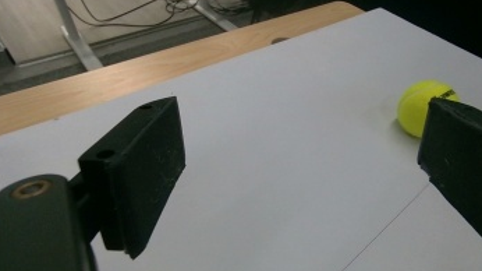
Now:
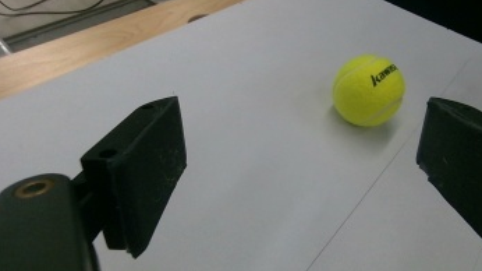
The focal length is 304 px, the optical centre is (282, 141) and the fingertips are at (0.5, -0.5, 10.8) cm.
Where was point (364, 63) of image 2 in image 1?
[428, 86]
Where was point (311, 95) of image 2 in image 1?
[377, 111]
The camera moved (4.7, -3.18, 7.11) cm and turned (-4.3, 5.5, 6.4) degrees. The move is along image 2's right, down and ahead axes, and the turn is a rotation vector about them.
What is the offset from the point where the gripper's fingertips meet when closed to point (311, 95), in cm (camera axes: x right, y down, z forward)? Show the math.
Match in image 1: (377, 111)
Lens distortion: small
With the camera's turn undone = (377, 111) rotated by (4.3, -5.5, -6.4) degrees = (342, 80)
Parallax in x = 342 - 311 = 31 px
Pixels from centre = 342 - 282 = 60 px
Depth = (focal length * move right - pixels from centre * move ahead) / parallax = (304 * 4.7 - 60 * 7.11) / 31 = (1428.8 - 426.6) / 31 = 1002.2 / 31 = 32.3 cm
Right of the camera = (x - centre x) * depth / focal length = (311 - 282) * 32.3 / 304 = 3.1 cm
Down from the camera = (y - centre y) * depth / focal length = (95 - 141) * 32.3 / 304 = -4.9 cm
From the fingertips = (right, down, depth) - fingertips = (3.1, -4.9, 32.3) - (0.5, -0.5, 10.8) = (2.6, -4.4, 21.5) cm
Between the fingers? no
